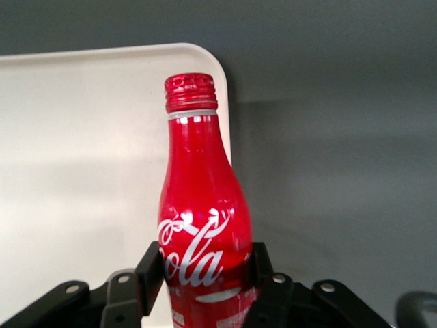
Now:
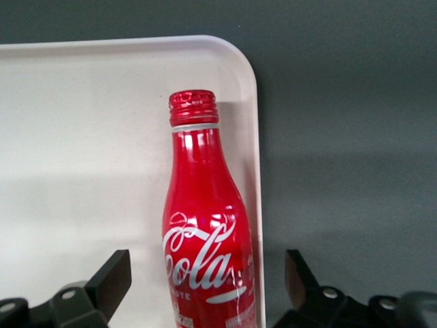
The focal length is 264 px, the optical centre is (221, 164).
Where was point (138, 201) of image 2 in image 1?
[136, 178]
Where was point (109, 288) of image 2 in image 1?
on the gripper
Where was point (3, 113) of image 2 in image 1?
[27, 109]
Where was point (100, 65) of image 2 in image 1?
[102, 69]
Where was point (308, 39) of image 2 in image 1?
[272, 43]
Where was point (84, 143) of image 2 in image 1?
[91, 133]
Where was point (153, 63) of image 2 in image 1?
[144, 67]
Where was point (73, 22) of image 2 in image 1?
[79, 33]
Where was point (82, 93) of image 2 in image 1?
[89, 92]
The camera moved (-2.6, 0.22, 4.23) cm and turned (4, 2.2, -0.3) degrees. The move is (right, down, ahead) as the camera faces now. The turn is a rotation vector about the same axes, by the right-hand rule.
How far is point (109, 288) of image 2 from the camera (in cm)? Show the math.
Same point in image 1: it moves with the camera, so can't triangulate
Depth by eye ≈ 11.4 cm
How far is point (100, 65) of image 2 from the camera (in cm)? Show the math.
Same point in image 1: (102, 69)
Lens distortion: small
With the camera's turn undone = (102, 69) rotated by (-4, -2.2, 0.3) degrees = (93, 87)
Parallax in y = 87 - 65 = 22 px
Pixels from centre = 87 - 164 = -77 px
Depth = (focal length · move down - pixels from centre · move ahead) / parallax = (264 · 0.22 - (-77) · 4.23) / 22 = (58.08 - (-325.71)) / 22 = 383.79 / 22 = 17.4 cm
